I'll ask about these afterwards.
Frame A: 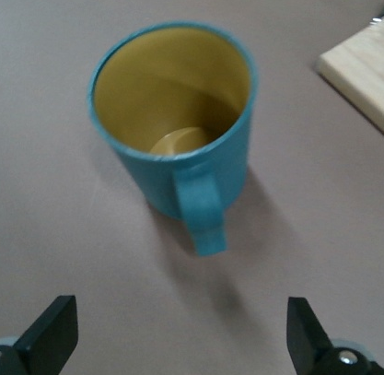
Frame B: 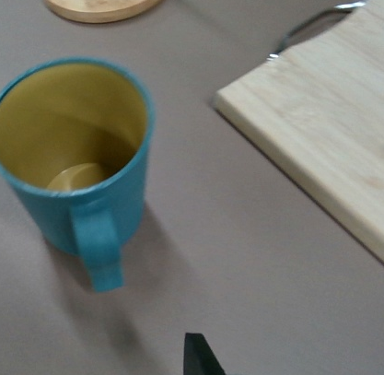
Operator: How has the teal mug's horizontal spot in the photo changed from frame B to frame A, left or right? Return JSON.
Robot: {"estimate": "right"}
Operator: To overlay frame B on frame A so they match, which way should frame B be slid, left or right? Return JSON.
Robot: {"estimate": "right"}
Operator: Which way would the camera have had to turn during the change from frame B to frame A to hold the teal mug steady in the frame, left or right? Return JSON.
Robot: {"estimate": "right"}
